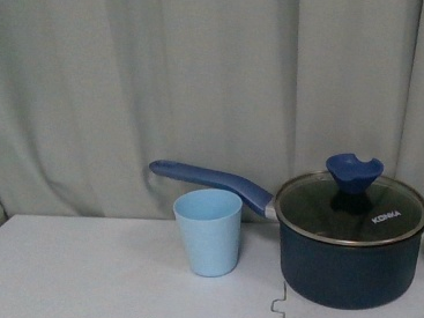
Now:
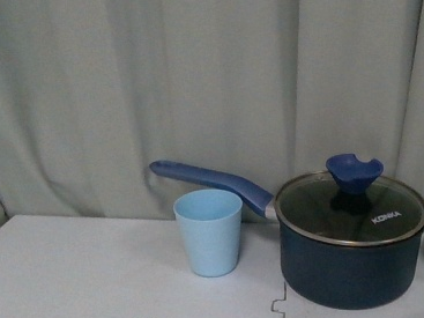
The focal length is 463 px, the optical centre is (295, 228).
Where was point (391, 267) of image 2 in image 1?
[391, 267]
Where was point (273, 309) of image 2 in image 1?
[273, 309]
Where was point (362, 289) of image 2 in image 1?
[362, 289]
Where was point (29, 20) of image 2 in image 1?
[28, 19]
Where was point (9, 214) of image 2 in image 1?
[9, 214]
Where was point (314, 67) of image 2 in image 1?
[314, 67]
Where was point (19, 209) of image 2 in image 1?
[18, 209]
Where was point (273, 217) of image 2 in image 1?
[273, 217]
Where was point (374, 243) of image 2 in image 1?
[374, 243]
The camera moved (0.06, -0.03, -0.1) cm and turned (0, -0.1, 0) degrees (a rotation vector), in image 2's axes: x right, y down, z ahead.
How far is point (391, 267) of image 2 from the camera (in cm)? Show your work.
Same point in image 1: (391, 267)
Lens distortion: small
Corrected for the turn = (391, 267) rotated by (0, 0.1, 0) degrees = (392, 267)
Parallax in x = 392 - 391 = 1 px, too small to triangulate
Depth: about 47.5 cm
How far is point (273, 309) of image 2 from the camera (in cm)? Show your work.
Same point in image 1: (273, 309)
Lens distortion: small
Corrected for the turn = (273, 309) rotated by (0, 0.1, 0) degrees = (274, 309)
Parallax in x = 274 - 273 = 1 px, too small to triangulate
Depth: about 50.0 cm
